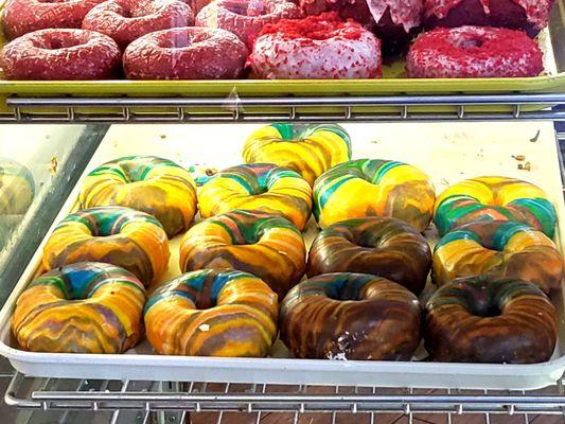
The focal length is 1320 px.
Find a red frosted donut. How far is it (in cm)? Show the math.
Location: (474, 54)
Edges: (408, 54), (541, 53)
Apparent span = √((541 - 408)² + (54 - 53)²) = 133 px
Physical span ≈ 9.1 cm
Distance = focal length · physical span / apparent span = 1320 · 9.1 / 133 = 90.3 cm
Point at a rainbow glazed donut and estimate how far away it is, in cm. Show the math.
Location: (351, 318)
Edges: (280, 316), (419, 321)
Apparent span = √((419 - 280)² + (321 - 316)²) = 139 px
Physical span ≈ 9.9 cm
Distance = focal length · physical span / apparent span = 1320 · 9.9 / 139 = 94.0 cm
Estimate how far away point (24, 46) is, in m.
0.927
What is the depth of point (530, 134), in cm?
123.0
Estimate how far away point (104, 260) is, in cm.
103.5
